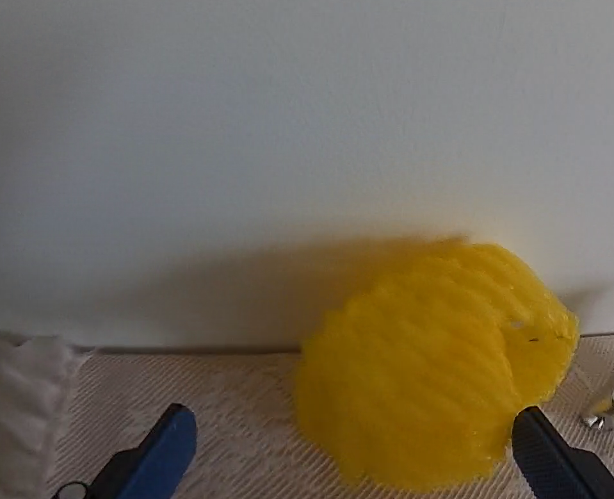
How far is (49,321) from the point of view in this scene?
168 millimetres

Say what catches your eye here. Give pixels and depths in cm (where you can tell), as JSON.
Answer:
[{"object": "white wall", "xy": [360, 113], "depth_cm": 10.3}, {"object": "yellow foam net", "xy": [422, 377]}]

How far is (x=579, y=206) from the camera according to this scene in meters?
0.116

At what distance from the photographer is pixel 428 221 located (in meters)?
0.127

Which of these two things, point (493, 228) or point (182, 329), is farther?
point (182, 329)

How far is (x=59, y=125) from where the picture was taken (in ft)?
0.341

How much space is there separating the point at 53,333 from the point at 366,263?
15.5 centimetres

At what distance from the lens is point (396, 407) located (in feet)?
0.310

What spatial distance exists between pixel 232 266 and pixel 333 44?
0.282 ft

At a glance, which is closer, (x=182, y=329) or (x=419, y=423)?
(x=419, y=423)

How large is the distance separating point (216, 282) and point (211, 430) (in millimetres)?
56

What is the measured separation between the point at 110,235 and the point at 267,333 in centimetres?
7.8

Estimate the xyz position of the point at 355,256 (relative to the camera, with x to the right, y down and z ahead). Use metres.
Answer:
(0.017, 0.002, 0.140)

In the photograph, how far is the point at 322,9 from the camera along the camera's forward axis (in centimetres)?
8.3

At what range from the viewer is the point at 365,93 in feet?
0.322

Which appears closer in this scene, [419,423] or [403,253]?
[419,423]

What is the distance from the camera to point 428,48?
0.088 m

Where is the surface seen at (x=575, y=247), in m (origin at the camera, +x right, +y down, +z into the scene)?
(0.104, -0.004, 0.129)
